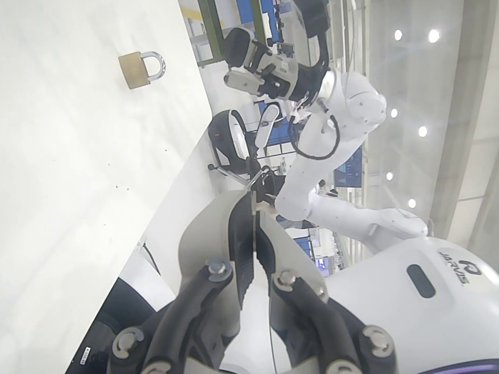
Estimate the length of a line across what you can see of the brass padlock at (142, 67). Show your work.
Actual size ~ 4.4 cm
Edge pixels: (139, 52), (147, 84)
Size in the image = sqrt((147 - 139)**2 + (84 - 52)**2) = 33 px
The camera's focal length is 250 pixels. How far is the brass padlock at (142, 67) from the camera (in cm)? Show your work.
Depth = focal length * actual size / size in the image = 250 * 4.4 / 33 = 33.3 cm
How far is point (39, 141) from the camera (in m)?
0.21
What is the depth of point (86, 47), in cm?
28.7
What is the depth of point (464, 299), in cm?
35.3
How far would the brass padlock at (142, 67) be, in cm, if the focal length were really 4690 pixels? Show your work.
Depth = focal length * actual size / size in the image = 4690 * 4.4 / 33 = 625.3 cm
